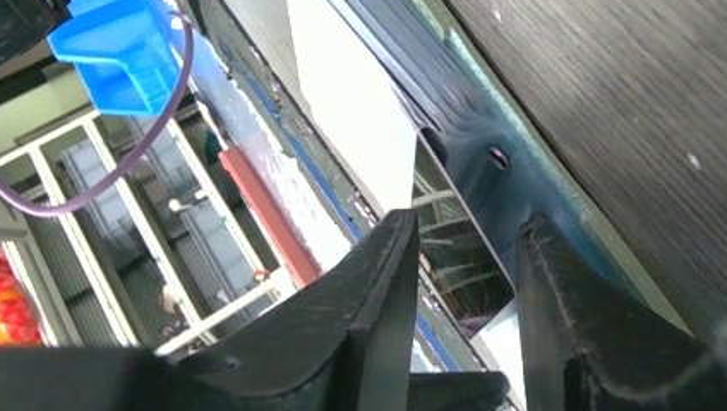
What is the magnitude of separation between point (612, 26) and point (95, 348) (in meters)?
0.079

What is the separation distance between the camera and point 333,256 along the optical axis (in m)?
0.600

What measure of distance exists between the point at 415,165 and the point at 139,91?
83.5 centimetres

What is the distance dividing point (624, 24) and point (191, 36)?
21.19 inches

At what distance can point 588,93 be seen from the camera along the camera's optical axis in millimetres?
110

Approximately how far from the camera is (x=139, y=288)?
4.262 metres

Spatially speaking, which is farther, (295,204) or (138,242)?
(138,242)

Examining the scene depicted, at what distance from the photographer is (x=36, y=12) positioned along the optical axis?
1.641ft

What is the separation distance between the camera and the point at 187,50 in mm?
585

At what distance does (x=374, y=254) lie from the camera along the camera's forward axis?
12.0 centimetres

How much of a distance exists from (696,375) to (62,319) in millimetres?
4505

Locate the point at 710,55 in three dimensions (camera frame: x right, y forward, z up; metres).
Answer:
(0.040, 0.080, 0.017)

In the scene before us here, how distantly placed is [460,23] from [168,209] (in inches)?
173.51

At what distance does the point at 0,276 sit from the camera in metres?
4.176

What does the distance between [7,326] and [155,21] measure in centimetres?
357.0

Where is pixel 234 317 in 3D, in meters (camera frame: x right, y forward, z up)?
(-0.652, 4.082, -0.574)

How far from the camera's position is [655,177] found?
106mm

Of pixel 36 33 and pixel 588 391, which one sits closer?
pixel 588 391

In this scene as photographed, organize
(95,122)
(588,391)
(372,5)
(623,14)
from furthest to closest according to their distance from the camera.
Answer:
(95,122)
(372,5)
(623,14)
(588,391)

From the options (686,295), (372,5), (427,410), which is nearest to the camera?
(686,295)

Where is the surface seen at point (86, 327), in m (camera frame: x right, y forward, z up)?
(-1.427, 4.228, -0.629)

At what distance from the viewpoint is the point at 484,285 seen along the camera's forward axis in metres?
0.166

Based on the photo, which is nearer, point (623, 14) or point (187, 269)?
point (623, 14)
